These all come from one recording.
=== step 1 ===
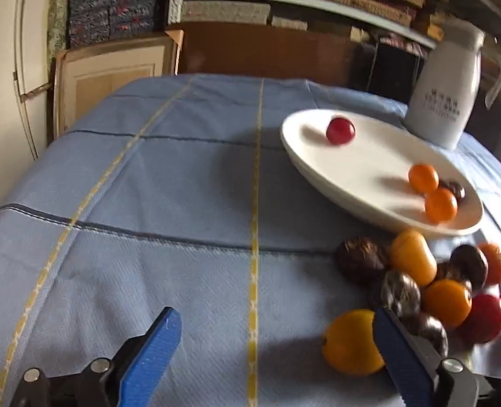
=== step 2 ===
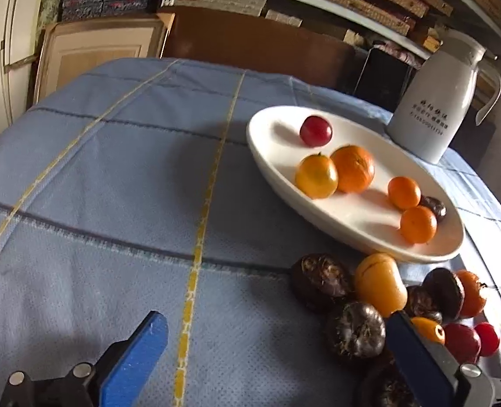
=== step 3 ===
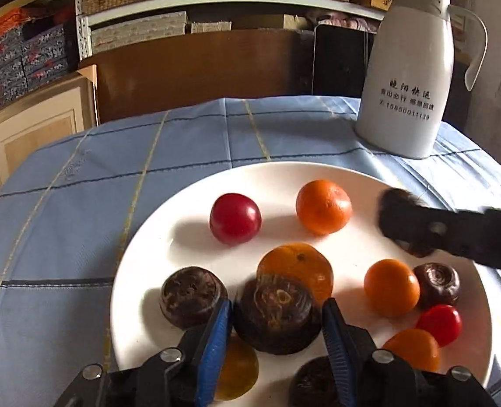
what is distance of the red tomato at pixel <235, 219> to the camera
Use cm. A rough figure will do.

around 19 cm

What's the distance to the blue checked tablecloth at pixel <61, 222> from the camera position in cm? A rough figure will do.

around 25 cm

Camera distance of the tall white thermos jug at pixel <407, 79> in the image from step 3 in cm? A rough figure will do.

around 30 cm

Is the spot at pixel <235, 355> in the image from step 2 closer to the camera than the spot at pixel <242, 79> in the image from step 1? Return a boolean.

true

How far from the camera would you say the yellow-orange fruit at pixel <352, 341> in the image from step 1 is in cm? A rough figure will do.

around 11 cm

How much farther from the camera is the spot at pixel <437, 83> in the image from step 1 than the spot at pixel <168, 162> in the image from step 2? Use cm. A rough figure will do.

17 cm

